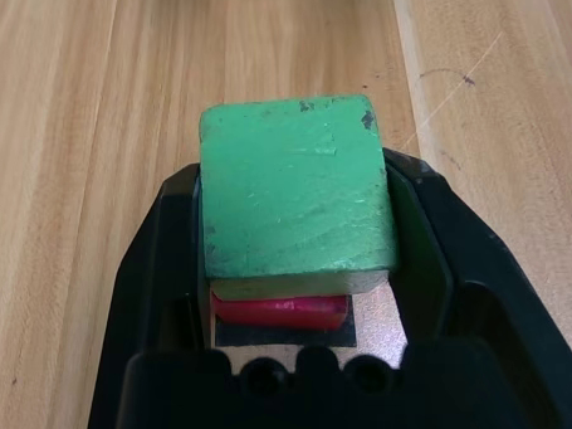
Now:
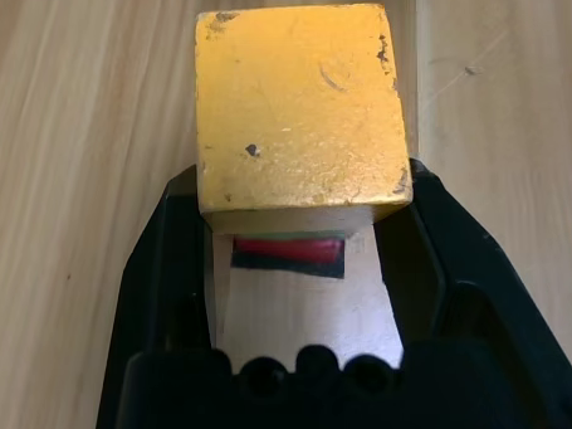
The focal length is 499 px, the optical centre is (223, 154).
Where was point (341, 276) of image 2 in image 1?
[353, 344]
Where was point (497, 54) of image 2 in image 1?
[496, 58]
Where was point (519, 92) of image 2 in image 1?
[530, 98]
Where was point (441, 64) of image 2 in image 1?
[435, 76]
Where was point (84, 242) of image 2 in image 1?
[36, 333]
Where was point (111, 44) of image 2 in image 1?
[57, 95]
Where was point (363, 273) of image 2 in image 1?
[378, 336]
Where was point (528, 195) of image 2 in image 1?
[563, 217]
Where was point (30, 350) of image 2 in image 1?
out of view
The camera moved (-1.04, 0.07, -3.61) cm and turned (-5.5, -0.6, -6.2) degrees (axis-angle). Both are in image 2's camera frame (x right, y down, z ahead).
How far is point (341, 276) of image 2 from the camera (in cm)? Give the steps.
In image 1: (353, 344)
Lens distortion: small
Corrected for the turn = (353, 344) rotated by (5.5, 0.6, 6.2) degrees = (336, 304)
Shift in y = 304 − 276 = 28 px
Pixels from centre = 304 − 154 = 150 px
Depth = (focal length × move down − pixels from centre × move ahead) ÷ shift = (499 × 0.07 − 150 × (-3.61)) ÷ 28 = (34.93 − (-541.5)) ÷ 28 = 576.43 ÷ 28 = 20.6 cm
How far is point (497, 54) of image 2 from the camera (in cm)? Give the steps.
In image 1: (496, 58)
Lens distortion: small
Corrected for the turn = (496, 58) rotated by (5.5, 0.6, 6.2) degrees = (520, 38)
Shift in x = 520 − 497 = 23 px
Pixels from centre = 520 − 223 = 297 px
Depth = (focal length × move right − pixels from centre × move ahead) ÷ shift = (499 × (-1.04) − 297 × (-3.61)) ÷ 23 = (-518.96 − (-1072.17)) ÷ 23 = 553.21 ÷ 23 = 24.1 cm
